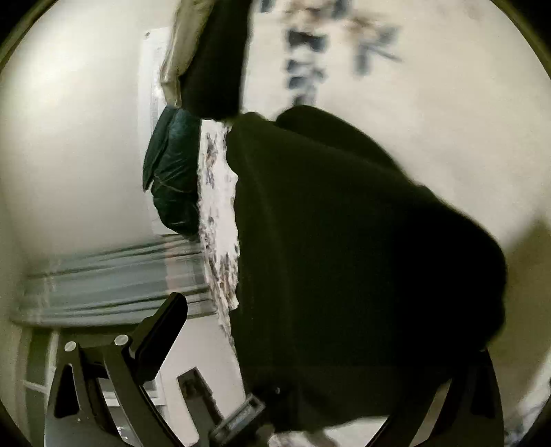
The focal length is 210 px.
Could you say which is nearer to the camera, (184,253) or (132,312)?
(132,312)

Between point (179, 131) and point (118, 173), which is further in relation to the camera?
point (118, 173)

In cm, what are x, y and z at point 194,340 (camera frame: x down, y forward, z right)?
(69.5, 114.6, -50.7)

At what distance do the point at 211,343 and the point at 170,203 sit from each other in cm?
91.2

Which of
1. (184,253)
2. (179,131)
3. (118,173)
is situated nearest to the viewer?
(179,131)

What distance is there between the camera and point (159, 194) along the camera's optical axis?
115.0cm

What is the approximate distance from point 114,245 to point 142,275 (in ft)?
1.751

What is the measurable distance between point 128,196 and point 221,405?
1639 millimetres

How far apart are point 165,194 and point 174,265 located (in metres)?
0.664

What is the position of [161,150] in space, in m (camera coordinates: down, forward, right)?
(-0.478, 1.046, -0.663)

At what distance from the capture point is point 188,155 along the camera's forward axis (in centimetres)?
103.5

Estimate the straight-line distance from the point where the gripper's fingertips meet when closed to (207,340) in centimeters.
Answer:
129.0

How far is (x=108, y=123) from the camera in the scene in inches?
40.80

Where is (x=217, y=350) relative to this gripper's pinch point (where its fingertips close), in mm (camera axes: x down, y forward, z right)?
(690, 977, -348)

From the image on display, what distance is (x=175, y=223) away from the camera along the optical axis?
129.5 cm

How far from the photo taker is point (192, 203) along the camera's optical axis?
1.227m

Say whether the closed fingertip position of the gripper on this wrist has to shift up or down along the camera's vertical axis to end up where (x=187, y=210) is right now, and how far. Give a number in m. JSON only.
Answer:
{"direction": "up", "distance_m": 0.172}

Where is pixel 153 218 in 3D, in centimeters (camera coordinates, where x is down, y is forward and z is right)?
(-11.7, 159.8, -103.7)

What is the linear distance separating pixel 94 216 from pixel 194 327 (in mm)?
1317

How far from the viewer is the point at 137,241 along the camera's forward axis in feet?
5.439

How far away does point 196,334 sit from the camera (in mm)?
1184

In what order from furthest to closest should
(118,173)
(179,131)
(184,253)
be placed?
(184,253) > (118,173) > (179,131)

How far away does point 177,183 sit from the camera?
43.70 inches

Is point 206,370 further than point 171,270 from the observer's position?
No

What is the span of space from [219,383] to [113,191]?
1.613 metres

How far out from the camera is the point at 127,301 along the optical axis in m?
1.241
